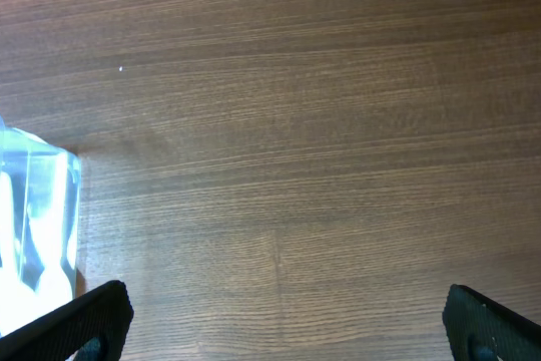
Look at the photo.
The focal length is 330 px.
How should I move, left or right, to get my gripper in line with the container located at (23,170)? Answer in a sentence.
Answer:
To line up with the container located at (23,170), the gripper must shift left.
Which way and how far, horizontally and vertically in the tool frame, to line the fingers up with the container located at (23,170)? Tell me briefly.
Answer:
It's 25.4 cm to the left and 5.0 cm down.
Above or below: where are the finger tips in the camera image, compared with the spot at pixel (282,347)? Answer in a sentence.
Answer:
In the camera image, the finger tips are above the spot at pixel (282,347).
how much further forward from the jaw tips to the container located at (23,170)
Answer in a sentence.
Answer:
Counting only the direction the gripper points, the container located at (23,170) is ahead of the jaw tips by 21.0 cm.
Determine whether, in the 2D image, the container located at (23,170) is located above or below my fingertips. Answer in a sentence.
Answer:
In the 2D image, the container located at (23,170) is above the fingertips.
